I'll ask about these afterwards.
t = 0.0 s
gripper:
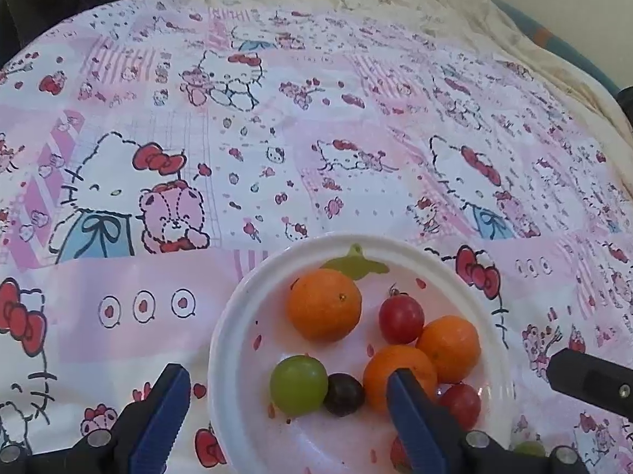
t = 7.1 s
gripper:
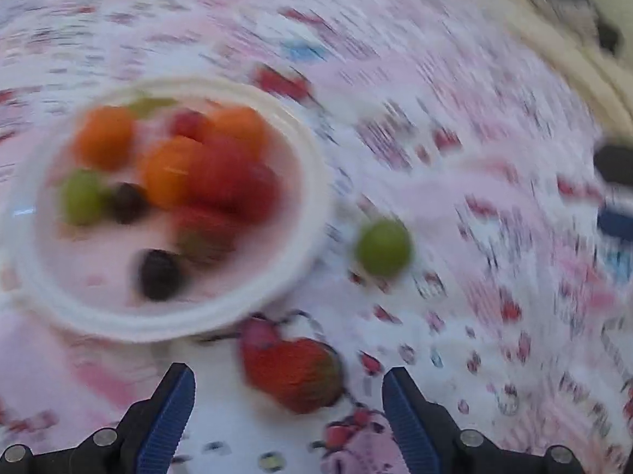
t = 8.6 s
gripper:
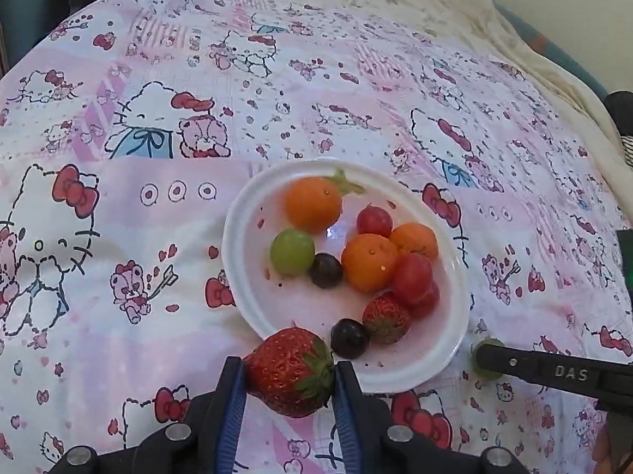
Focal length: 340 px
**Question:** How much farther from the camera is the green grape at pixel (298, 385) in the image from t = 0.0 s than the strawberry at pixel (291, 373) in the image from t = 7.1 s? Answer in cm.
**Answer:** 3.2

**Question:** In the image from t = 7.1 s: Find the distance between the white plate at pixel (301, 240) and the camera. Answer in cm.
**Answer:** 16.9

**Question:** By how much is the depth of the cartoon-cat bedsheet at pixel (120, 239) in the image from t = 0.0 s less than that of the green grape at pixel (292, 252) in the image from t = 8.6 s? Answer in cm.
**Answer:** 4.3

